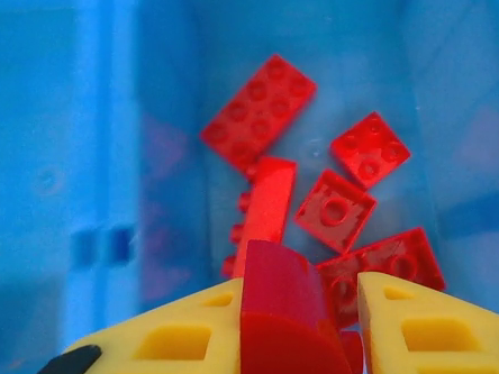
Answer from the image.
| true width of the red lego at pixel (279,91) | 0.032 meters |
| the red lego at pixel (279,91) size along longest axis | 0.064 meters |
